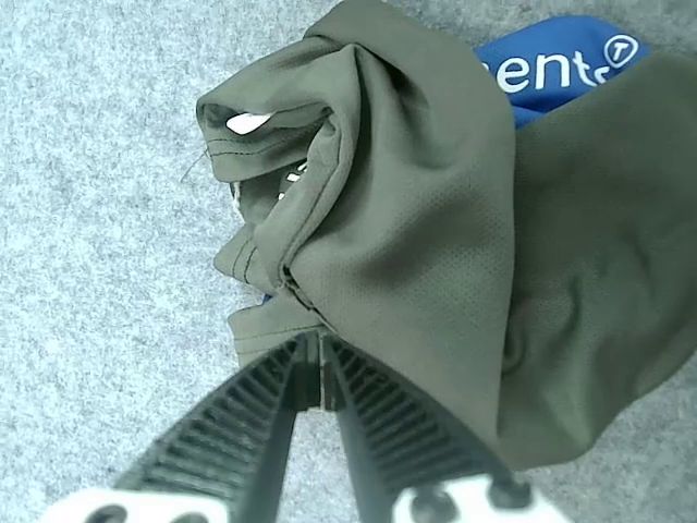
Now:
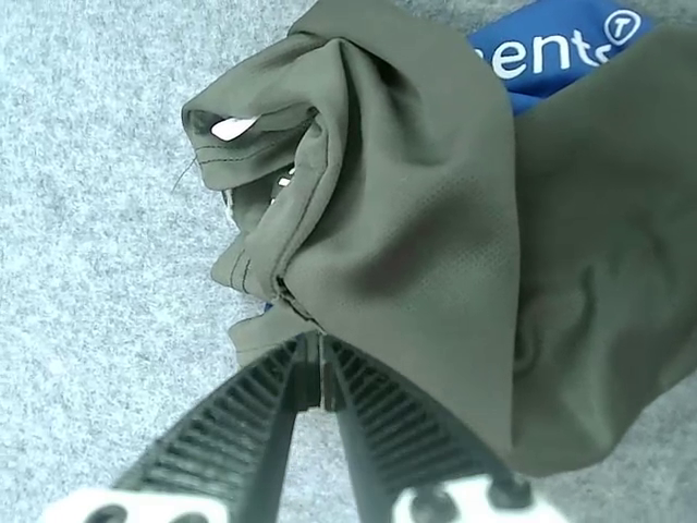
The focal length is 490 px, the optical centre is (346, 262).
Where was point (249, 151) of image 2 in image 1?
[260, 146]
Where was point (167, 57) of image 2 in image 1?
[182, 50]
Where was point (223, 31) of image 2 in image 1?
[239, 28]
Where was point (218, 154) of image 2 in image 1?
[229, 147]
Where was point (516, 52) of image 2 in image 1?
[520, 68]
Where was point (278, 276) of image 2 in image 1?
[284, 265]
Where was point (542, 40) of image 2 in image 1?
[545, 59]
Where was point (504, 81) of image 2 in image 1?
[508, 94]
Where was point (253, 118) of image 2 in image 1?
[267, 114]
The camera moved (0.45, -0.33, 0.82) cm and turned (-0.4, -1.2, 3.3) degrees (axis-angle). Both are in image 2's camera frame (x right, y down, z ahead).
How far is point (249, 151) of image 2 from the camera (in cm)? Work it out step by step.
Match in image 1: (260, 146)
Lens distortion: small
With the camera's turn undone = (260, 146) rotated by (0.4, 1.2, -3.3) degrees = (264, 148)
Disparity in x = 264 − 249 = 15 px
Pixels from centre = 264 − 346 = -82 px
Depth = (focal length × move right − pixels from centre × move ahead) / disparity = (490 × 0.45 − (-82) × 0.82) / 15 = (220.5 − (-67.24)) / 15 = 287.74 / 15 = 19.2 cm
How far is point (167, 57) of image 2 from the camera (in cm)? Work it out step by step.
Match in image 1: (182, 50)
Lens distortion: small
With the camera's turn undone = (182, 50) rotated by (0.4, 1.2, -3.3) degrees = (181, 57)
Disparity in x = 181 − 167 = 14 px
Pixels from centre = 181 − 346 = -165 px
Depth = (focal length × move right − pixels from centre × move ahead) / disparity = (490 × 0.45 − (-165) × 0.82) / 14 = (220.5 − (-135.3)) / 14 = 355.8 / 14 = 25.4 cm
